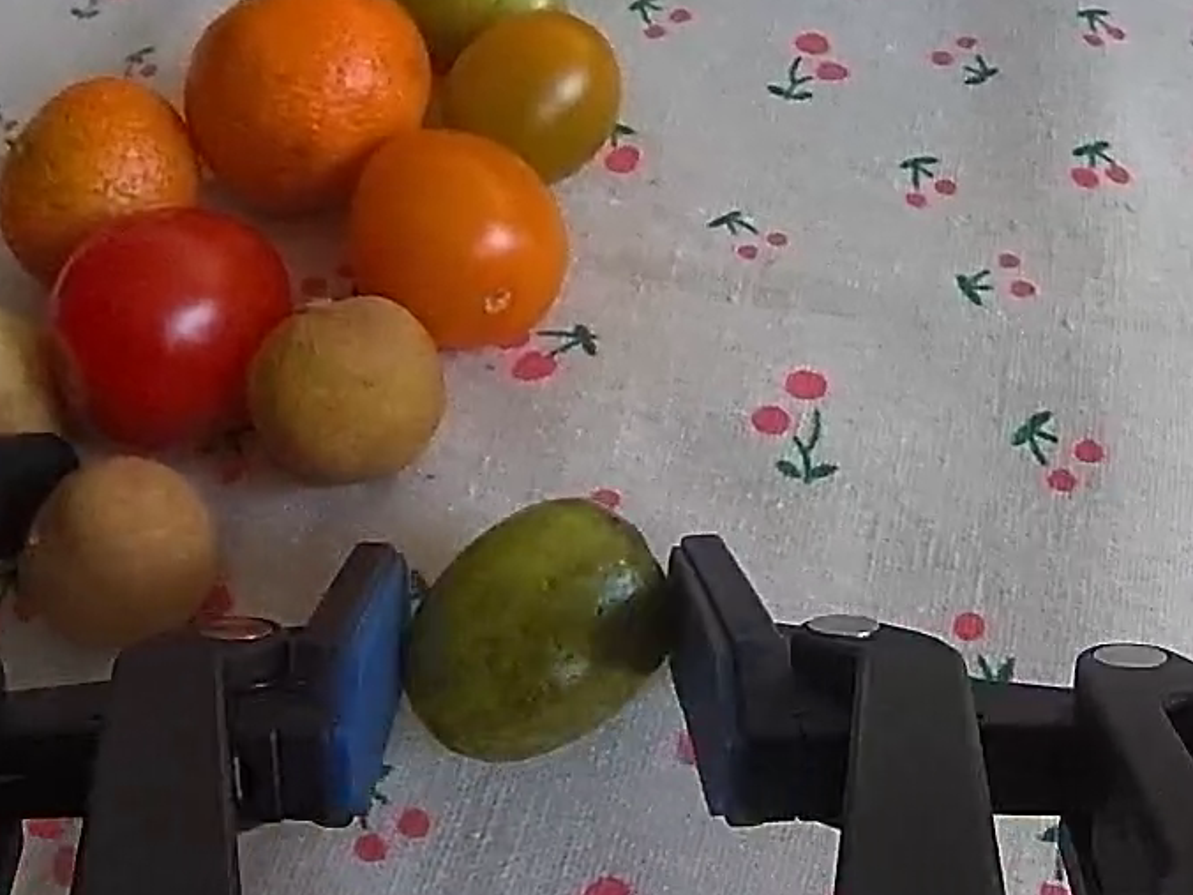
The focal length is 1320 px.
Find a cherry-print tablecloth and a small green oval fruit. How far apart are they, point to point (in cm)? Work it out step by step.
Cherry-print tablecloth: pixel (1156, 272), depth ~ 20.3 cm
Small green oval fruit: pixel (539, 655), depth ~ 13.2 cm
Gap across the image ~ 11.0 cm
Depth gap = 20.3 - 13.2 = 7.1 cm
Straight-line distance = sqrt(gap across the image**2 + depth gap**2) = sqrt(11.0**2 + 7.1**2) = 13.1 cm
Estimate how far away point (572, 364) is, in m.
0.205
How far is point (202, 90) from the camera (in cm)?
21.7
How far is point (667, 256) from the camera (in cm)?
21.7
